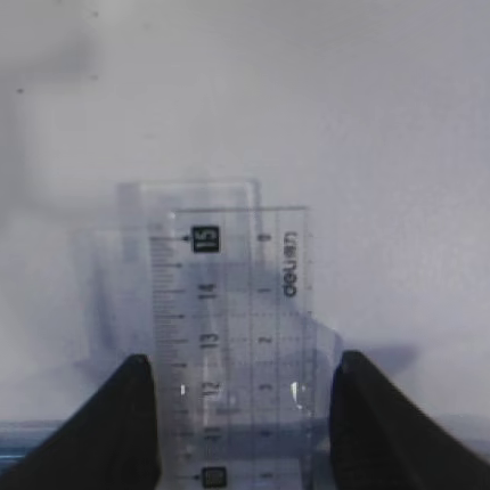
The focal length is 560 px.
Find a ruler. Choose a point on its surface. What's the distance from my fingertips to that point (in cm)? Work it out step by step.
Where the fingertips would meet: at (240, 369), depth ≈ 12.1 cm
Ruler: at (233, 318), depth ≈ 10.9 cm
Forward = object depth - fingertip depth = 10.9 - 12.1 = -1.2 cm
Right of the fingertips ≈ -0.1 cm
Down from the fingertips ≈ -1.2 cm
Straight-line distance = sqrt(forward^2 + right^2 + down^2) = sqrt((-1.2)^2 + (-0.1)^2 + (-1.2)^2) = 1.7 cm
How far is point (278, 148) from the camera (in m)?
0.114
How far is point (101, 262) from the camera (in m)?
0.118
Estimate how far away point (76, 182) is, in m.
0.115
